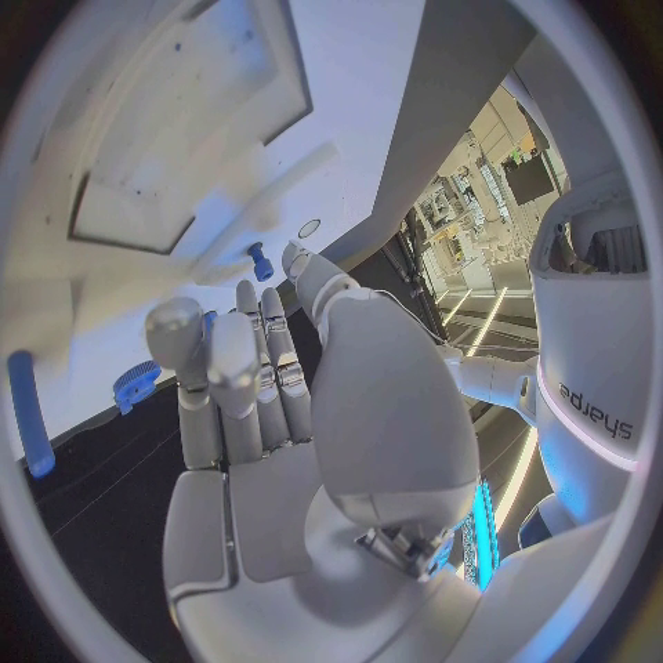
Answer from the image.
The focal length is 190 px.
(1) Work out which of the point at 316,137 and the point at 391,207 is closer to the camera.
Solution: point at 316,137
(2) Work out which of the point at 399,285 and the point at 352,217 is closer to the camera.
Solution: point at 352,217
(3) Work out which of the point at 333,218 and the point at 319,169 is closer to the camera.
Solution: point at 319,169
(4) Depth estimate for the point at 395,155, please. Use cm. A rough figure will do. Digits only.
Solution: 13
